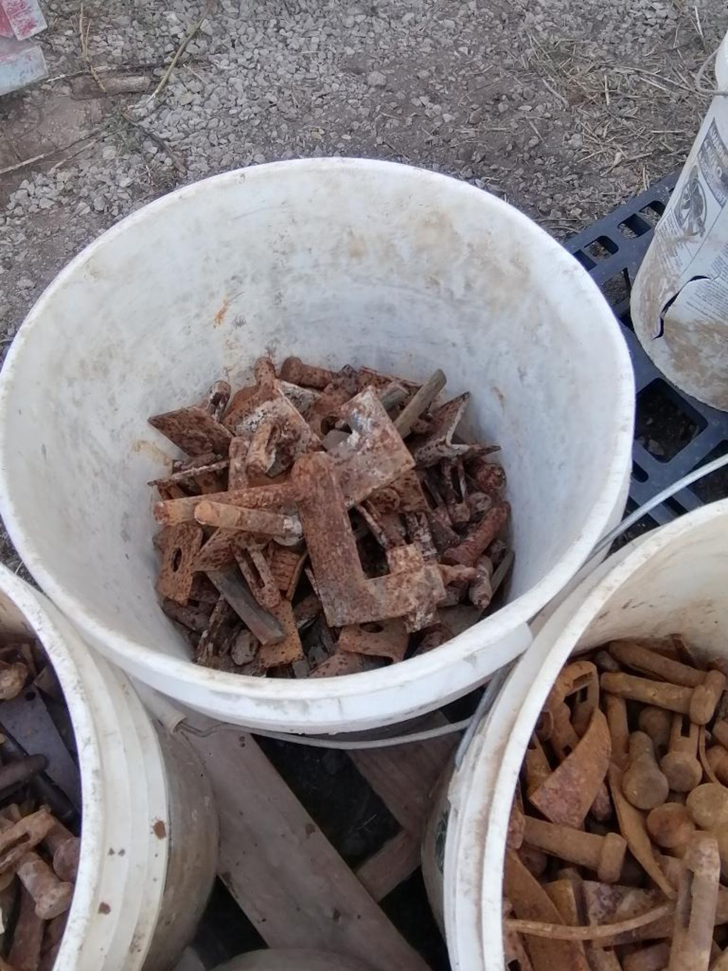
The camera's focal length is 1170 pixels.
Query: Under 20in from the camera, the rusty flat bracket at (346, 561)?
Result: no
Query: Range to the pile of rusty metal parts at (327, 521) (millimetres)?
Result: Roughly 779mm from the viewpoint.
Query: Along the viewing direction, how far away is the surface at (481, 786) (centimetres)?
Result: I'd say 69.5cm.
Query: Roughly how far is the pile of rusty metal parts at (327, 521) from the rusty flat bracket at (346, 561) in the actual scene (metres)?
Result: I'd say 0.030m.
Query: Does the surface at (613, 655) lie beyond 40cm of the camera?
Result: yes
